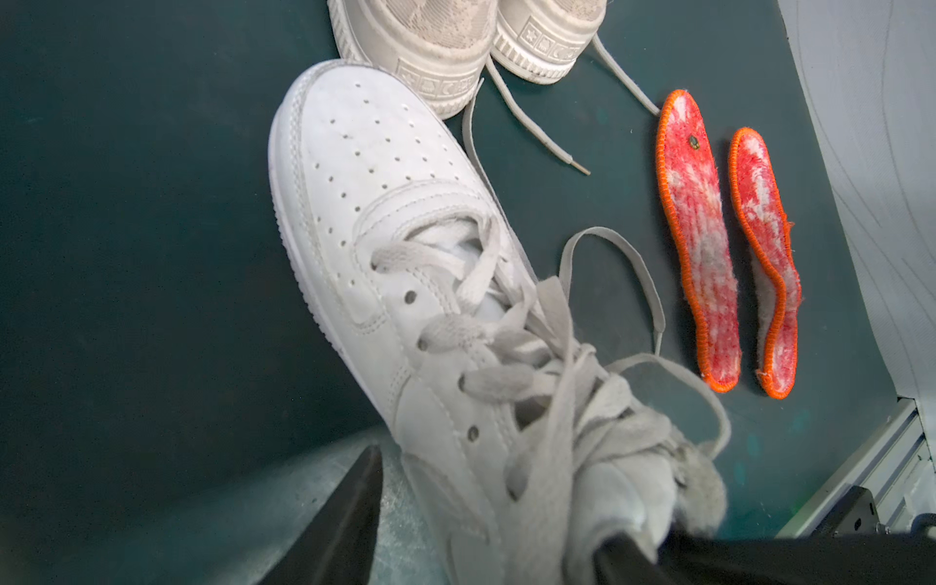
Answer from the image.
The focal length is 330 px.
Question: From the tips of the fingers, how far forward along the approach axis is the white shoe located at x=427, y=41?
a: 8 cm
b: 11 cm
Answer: b: 11 cm

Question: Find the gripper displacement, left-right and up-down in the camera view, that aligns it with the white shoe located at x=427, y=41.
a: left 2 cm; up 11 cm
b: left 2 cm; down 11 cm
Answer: a: left 2 cm; up 11 cm

